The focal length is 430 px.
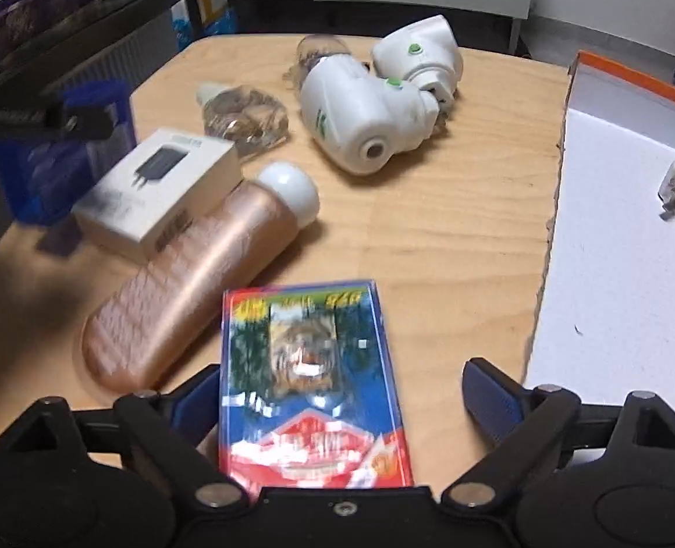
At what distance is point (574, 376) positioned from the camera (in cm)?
14.7

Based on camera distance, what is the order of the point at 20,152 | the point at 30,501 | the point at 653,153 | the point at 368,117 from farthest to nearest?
the point at 653,153 > the point at 368,117 > the point at 20,152 > the point at 30,501

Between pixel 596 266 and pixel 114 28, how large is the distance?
0.442 meters

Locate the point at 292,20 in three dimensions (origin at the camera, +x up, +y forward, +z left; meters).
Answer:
(0.911, 1.360, 0.166)

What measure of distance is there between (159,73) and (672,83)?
1.722 m

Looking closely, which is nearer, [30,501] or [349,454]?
[30,501]

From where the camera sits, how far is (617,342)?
15.4cm

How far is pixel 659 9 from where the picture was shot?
3.445ft

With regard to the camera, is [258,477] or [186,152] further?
[186,152]

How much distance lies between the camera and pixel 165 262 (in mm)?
163

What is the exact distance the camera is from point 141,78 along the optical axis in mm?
473

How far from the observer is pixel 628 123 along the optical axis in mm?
248

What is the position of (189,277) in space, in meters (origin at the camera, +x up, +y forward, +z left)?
(-0.002, 0.157, 0.056)

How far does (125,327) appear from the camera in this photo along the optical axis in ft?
0.492

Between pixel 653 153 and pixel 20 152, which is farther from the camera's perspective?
pixel 653 153

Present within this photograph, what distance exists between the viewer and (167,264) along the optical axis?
0.162 m

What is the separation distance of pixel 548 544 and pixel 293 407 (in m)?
0.081

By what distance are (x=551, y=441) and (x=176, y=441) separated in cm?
6.9

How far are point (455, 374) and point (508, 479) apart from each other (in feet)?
0.318

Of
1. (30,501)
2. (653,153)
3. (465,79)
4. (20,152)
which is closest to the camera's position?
(30,501)

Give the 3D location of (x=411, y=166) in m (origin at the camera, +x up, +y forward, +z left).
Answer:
(0.059, 0.230, -0.041)

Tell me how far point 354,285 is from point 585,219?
5.28 inches

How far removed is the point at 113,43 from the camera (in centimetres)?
34.0
